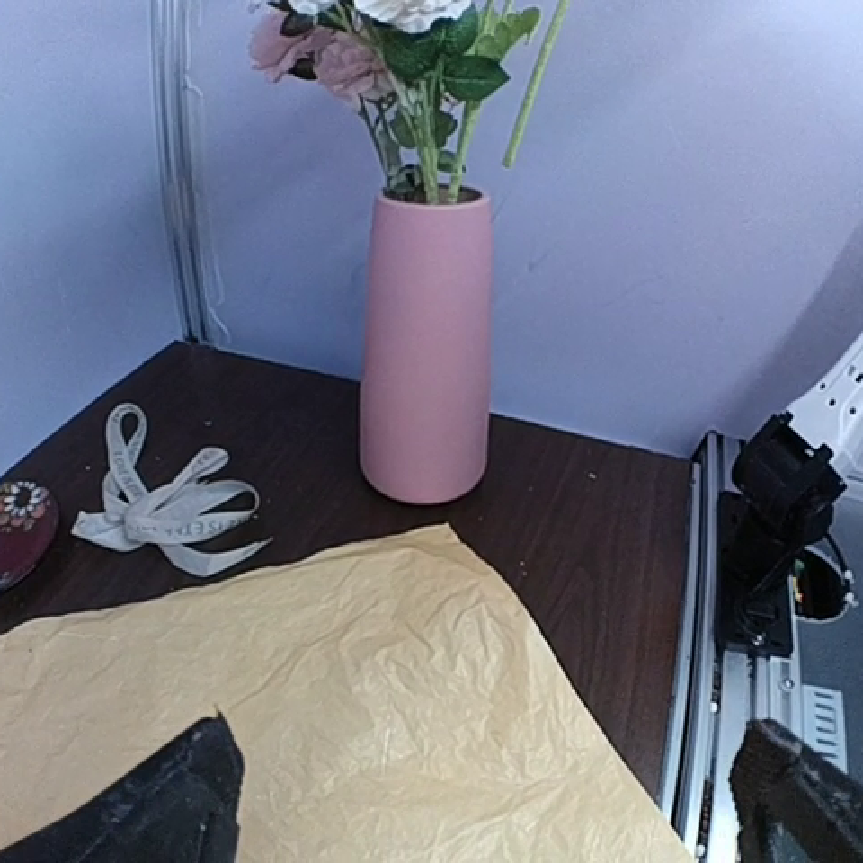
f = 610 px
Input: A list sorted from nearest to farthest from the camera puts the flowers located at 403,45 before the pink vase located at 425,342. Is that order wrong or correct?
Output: correct
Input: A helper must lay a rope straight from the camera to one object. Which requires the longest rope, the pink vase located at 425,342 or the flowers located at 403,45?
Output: the pink vase
